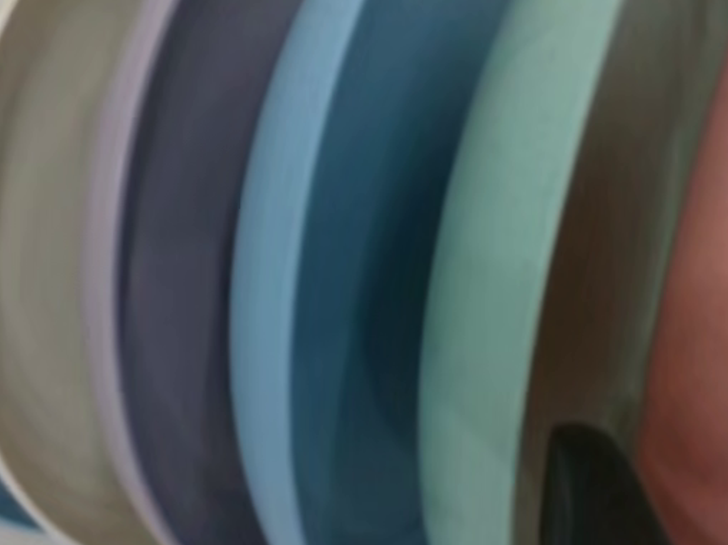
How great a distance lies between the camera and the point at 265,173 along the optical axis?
14.1 cm

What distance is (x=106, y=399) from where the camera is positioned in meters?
0.158

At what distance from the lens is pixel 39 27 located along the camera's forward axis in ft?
0.598

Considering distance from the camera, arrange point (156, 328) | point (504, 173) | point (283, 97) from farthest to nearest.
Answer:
point (156, 328) → point (283, 97) → point (504, 173)

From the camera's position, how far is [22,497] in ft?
0.608

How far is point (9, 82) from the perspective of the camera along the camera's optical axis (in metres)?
0.178

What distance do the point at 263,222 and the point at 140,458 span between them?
55 mm

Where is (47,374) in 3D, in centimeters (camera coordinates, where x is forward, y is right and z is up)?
(19.5, -7.1, -2.3)

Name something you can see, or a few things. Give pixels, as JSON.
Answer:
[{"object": "green plate", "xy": [488, 292]}]

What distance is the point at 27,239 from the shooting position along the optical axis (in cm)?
18.7

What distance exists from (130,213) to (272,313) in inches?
1.42

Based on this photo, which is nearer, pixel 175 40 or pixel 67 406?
pixel 175 40

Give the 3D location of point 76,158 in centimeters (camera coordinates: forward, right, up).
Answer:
(19.4, -6.4, 2.5)

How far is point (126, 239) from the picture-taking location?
6.05 inches

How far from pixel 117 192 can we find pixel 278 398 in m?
0.047

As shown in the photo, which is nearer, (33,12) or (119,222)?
(119,222)

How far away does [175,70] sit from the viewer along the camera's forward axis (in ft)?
0.519

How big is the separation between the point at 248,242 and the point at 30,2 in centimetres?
7.9
